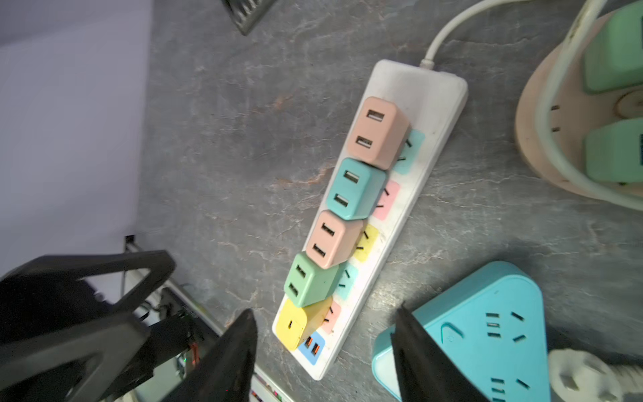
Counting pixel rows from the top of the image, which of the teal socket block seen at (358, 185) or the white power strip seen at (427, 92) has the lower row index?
the white power strip

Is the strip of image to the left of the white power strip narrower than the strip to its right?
no

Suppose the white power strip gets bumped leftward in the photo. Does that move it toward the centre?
yes

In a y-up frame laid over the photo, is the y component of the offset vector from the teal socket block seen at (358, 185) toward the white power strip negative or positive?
positive

